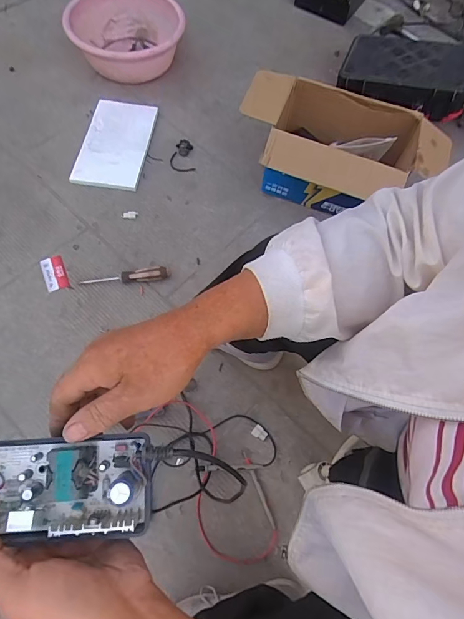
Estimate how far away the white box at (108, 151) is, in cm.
103.6
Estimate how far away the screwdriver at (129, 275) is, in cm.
86.8
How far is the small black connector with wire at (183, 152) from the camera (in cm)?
104.3
